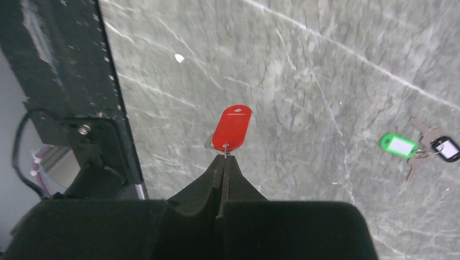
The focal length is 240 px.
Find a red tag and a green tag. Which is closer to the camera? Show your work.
Red tag: at (230, 132), depth ≈ 16.5 cm
Green tag: at (396, 144), depth ≈ 28.1 cm
Compare the depths: 16.5 < 28.1
Closer to the camera: red tag
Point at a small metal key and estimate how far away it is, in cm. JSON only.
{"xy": [420, 159], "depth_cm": 29.5}
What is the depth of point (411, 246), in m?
0.406
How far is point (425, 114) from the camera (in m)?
0.261
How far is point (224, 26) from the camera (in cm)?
22.5
